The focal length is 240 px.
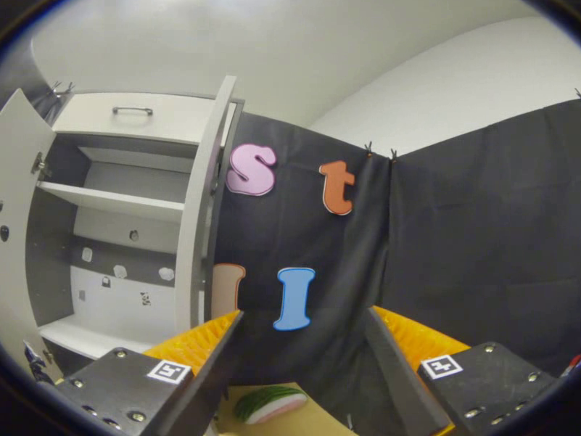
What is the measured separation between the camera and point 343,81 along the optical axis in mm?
1542

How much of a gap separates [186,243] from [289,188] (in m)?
0.735

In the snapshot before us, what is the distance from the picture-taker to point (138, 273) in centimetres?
61.7

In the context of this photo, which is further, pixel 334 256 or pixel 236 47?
pixel 236 47

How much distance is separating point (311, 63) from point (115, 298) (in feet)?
6.369

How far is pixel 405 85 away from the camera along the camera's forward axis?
3.883ft

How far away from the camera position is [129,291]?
1.928ft

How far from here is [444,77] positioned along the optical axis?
0.895 metres

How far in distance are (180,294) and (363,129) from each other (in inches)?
64.35

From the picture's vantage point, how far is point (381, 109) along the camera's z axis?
136.0cm

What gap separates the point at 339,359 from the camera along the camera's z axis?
2.900 ft

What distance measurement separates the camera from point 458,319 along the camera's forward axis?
598 millimetres

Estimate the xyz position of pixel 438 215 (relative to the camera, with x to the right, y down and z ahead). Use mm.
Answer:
(608, -8, 817)

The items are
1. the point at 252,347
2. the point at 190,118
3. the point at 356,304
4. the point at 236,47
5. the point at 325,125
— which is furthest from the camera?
the point at 325,125

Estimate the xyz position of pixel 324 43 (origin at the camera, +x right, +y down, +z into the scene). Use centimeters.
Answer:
(21.2, -136.2, 115.2)

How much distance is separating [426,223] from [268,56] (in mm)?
1638

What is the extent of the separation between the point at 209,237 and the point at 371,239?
0.774 m

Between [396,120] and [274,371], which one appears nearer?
[274,371]

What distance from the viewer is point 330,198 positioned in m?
0.965

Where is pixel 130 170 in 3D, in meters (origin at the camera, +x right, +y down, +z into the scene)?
(-0.523, -0.170, 0.613)

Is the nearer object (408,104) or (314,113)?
(408,104)

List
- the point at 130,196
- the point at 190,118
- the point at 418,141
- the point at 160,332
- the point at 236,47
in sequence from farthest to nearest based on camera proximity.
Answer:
1. the point at 236,47
2. the point at 418,141
3. the point at 160,332
4. the point at 190,118
5. the point at 130,196

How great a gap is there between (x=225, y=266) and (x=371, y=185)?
2.556 ft
